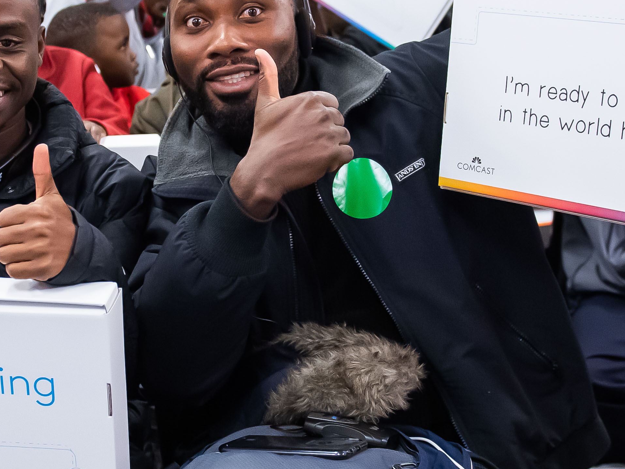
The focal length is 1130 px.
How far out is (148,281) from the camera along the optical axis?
1581 mm

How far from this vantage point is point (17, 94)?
1.81m

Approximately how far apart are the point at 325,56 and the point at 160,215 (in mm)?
390

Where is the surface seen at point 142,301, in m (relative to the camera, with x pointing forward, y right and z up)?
(1.59, -0.24, -0.10)

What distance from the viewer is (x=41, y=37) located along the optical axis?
1.89m

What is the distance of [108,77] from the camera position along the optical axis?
3.36m

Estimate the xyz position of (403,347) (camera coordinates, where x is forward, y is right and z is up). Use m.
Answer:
(1.66, 0.13, -0.16)

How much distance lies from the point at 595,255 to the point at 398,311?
3.98 ft

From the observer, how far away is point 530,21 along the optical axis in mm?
1470

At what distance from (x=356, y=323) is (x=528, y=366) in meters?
0.27

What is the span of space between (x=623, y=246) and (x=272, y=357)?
1.26 metres

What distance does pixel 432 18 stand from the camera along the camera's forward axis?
2.87 metres

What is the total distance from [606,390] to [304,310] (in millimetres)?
1067

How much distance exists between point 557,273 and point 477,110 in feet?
4.76

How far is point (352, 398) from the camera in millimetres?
1605

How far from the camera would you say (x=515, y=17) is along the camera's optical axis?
148cm

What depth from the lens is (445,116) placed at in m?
1.55

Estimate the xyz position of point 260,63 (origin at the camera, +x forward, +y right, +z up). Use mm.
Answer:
(1683, -79, 255)
